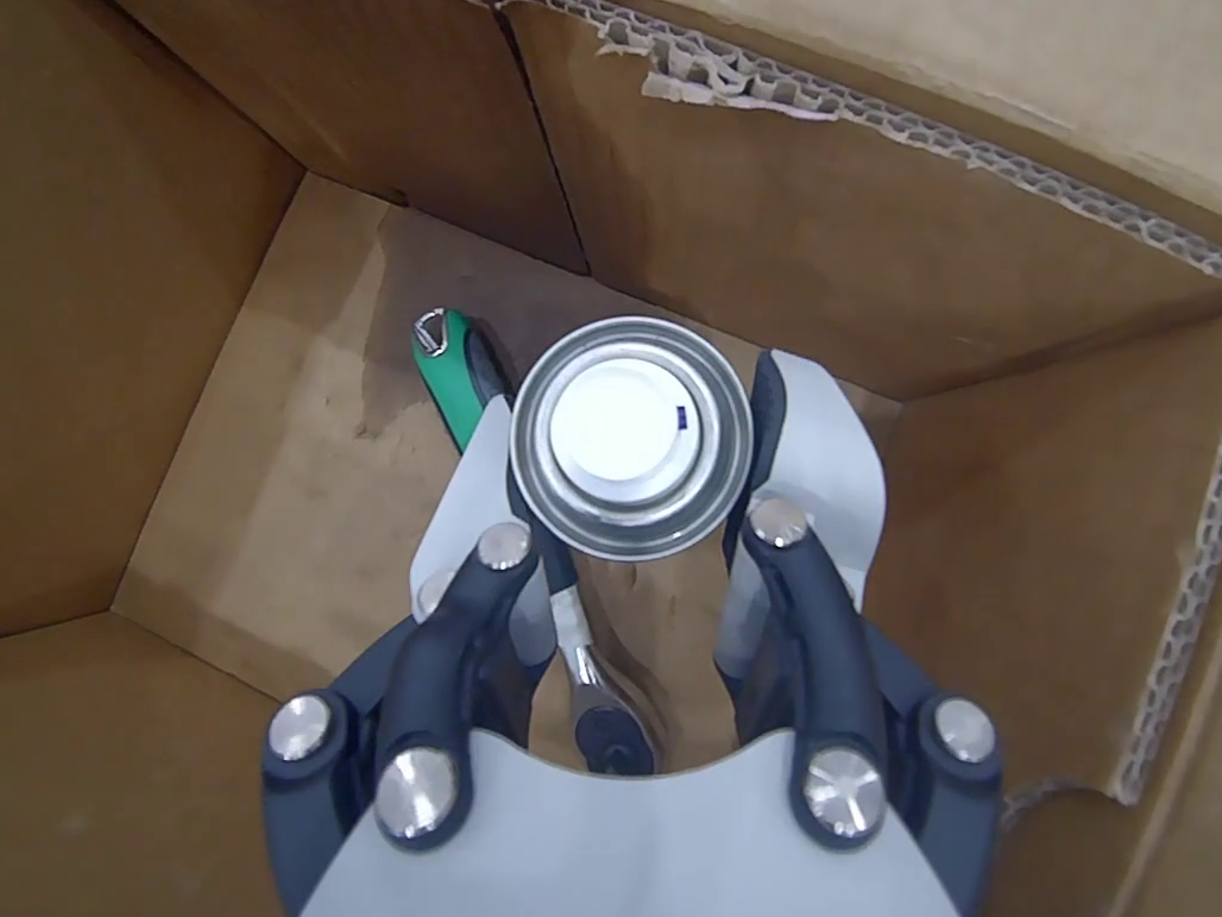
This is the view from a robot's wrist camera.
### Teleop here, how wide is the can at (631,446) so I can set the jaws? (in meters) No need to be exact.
0.04

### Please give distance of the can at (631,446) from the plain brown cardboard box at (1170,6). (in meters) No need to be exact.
0.10

